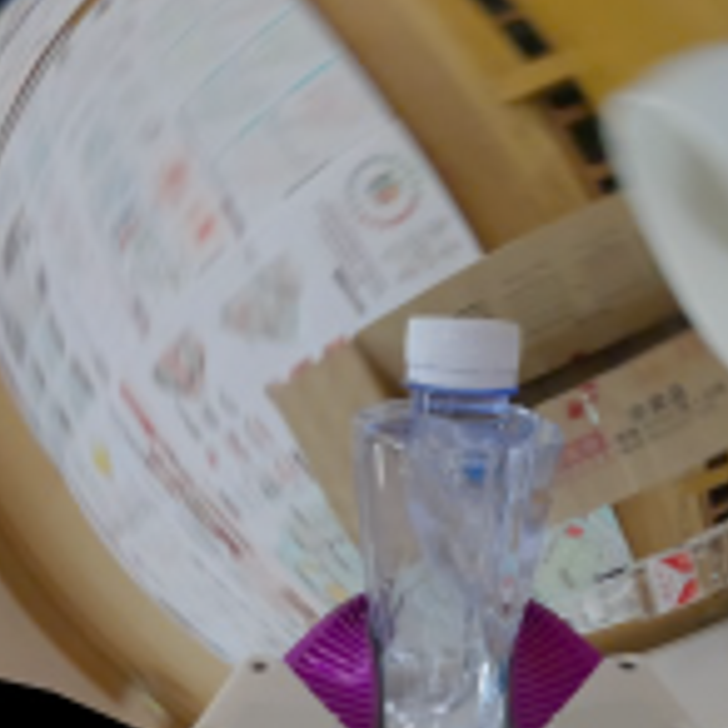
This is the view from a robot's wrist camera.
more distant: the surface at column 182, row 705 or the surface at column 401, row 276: the surface at column 182, row 705
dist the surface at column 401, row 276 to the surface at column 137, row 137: 49.5 cm
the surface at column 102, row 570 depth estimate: 109.2 cm
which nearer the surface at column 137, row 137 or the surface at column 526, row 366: the surface at column 526, row 366
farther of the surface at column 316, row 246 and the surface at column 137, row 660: the surface at column 137, row 660
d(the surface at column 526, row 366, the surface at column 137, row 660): 200.7 cm
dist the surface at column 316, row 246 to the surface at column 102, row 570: 125.5 cm
